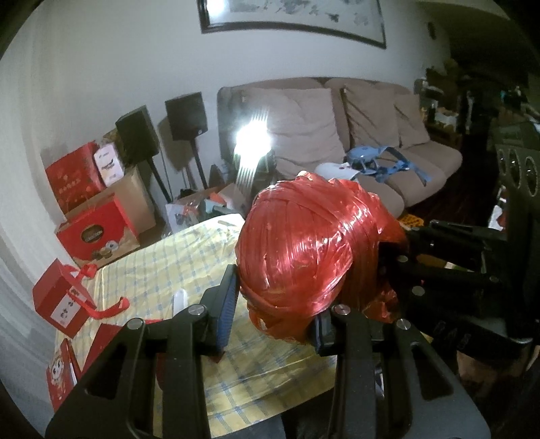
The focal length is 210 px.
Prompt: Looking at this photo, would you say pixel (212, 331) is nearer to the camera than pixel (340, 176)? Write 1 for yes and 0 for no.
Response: 1

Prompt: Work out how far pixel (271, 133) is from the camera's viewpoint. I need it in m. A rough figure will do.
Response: Approximately 0.95 meters.

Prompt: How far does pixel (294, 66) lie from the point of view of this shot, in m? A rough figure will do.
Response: Approximately 1.12 meters.

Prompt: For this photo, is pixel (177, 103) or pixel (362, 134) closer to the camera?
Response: Pixel (177, 103).

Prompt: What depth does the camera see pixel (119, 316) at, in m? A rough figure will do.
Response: Approximately 0.31 meters.

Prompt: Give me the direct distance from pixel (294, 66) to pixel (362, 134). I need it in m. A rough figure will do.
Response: Approximately 0.65 meters.

